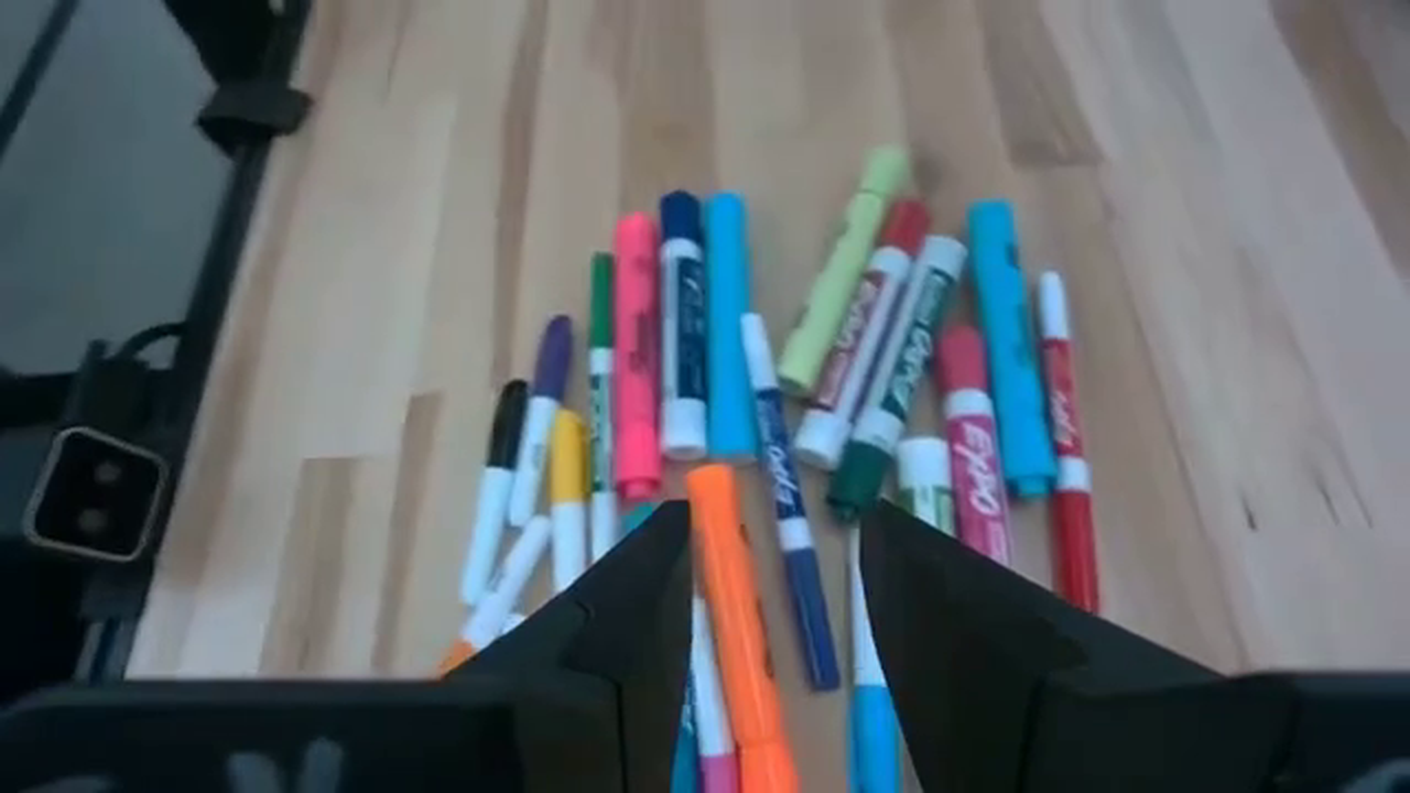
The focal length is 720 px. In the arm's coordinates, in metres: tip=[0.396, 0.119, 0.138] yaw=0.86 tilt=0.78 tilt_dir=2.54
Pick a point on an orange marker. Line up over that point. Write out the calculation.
Orange marker: at (732, 617)
Spot straight below the gripper: (784, 630)
Offset right in the image ~ -0.017 m
Offset up in the image ~ 0.003 m
Image right, in the arm's axes = (cos(yaw), sin(yaw)) = (cos(0.86), sin(0.86)) = (0.652, 0.758)
Image up, in the arm's axes = (-sin(yaw), cos(yaw)) = (-0.758, 0.652)
Move = offset right * image right + offset up * image up = -0.017 * (0.652, 0.758) + 0.003 * (-0.758, 0.652) = (-0.013, -0.011) m
Target = tip + move = (0.396, 0.119) + (-0.013, -0.011) = (0.383, 0.108) m
Distance to move = sqrt((-0.013)**2 + (-0.011)**2) = 0.017 m
Lined up to begin with (within 0.02 m)? 0.017 < 0.02, so yes
